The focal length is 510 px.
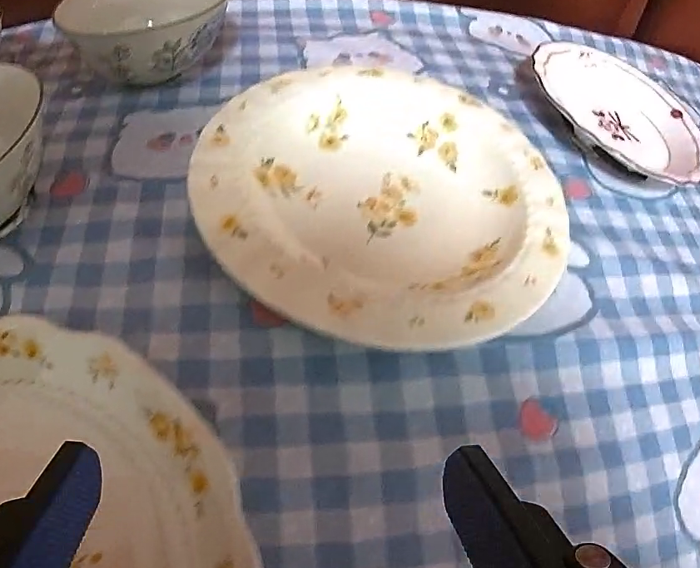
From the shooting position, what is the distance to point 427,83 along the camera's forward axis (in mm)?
320

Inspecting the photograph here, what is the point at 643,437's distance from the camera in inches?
9.41

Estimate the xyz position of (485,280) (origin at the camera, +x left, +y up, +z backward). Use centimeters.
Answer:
(-6.5, 0.2, -23.9)

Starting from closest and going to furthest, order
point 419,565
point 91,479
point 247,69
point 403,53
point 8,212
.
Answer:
1. point 91,479
2. point 419,565
3. point 8,212
4. point 247,69
5. point 403,53

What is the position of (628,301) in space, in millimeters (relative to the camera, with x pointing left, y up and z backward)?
(-176, -8, -289)

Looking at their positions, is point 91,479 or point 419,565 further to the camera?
point 419,565

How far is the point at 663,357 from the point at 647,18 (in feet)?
1.507

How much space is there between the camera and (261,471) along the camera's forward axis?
205mm

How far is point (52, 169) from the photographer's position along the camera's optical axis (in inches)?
11.17

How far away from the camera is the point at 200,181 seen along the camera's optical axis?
245 mm

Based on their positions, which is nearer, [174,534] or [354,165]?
[174,534]

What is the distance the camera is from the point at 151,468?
7.01 inches

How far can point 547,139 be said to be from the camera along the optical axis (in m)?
0.366

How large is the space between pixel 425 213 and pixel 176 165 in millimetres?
151

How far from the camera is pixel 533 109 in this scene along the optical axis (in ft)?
1.269

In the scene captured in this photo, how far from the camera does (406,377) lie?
0.785ft

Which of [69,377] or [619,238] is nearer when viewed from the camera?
[69,377]

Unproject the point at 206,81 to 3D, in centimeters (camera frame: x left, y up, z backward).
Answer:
(10.2, 15.2, -34.9)

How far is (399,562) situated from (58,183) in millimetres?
284

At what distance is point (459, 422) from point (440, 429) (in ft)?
0.034

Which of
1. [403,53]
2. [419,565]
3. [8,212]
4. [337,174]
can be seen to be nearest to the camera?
[419,565]

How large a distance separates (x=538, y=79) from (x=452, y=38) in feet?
0.384

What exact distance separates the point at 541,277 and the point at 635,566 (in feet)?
0.510
